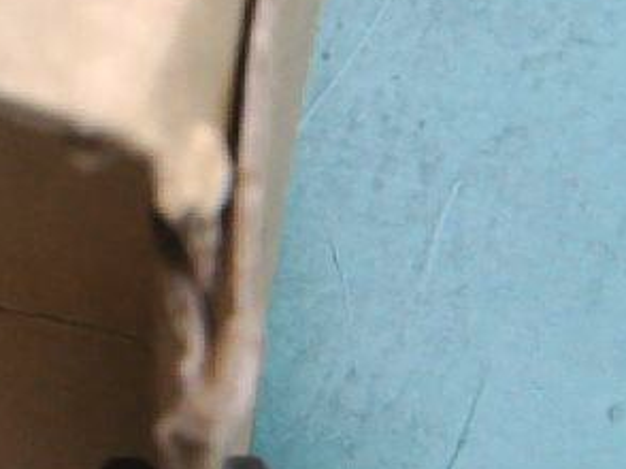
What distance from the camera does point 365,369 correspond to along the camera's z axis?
0.27 meters

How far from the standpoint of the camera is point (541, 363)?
26.8 centimetres

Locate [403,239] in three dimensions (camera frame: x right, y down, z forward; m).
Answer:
(0.023, 0.001, 0.273)

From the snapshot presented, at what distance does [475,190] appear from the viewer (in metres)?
0.28

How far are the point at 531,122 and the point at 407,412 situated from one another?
0.08 m

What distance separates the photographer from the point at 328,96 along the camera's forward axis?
0.921 ft

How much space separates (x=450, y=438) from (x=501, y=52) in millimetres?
101

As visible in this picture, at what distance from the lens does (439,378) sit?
0.871 feet

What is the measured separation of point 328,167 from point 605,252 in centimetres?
7.1

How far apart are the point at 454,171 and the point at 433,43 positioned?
0.116 ft

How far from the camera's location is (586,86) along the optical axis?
28.6 centimetres

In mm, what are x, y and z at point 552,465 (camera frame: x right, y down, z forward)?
(57, 56, 263)

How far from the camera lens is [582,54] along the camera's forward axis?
0.29 m

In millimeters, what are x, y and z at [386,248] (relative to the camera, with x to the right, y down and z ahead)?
(18, 4, 272)

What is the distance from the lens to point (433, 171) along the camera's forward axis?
0.28m

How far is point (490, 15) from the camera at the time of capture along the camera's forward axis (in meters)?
0.29
